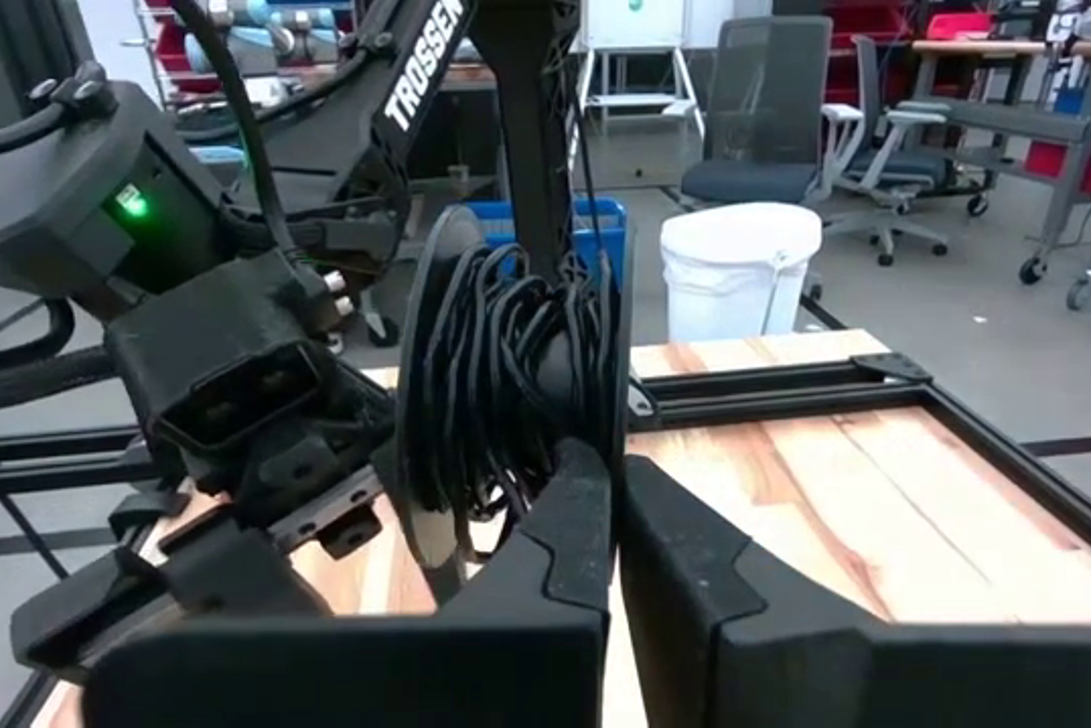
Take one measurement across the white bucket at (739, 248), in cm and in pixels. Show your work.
Real size ≈ 37.2 cm
Edges: (665, 276), (805, 265)
Size in the image = √((805 - 665)² + (276 - 265)²) = 140 px
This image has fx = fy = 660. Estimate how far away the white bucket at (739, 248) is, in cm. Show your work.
Distance = focal length × real size / size in the image = 660 × 37.2 / 140 = 175.4 cm
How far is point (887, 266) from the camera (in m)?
3.21
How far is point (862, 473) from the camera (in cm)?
56.9
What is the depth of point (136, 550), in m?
0.51
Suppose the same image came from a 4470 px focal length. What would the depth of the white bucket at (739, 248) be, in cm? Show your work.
Distance = focal length × real size / size in the image = 4470 × 37.2 / 140 = 1187.7 cm
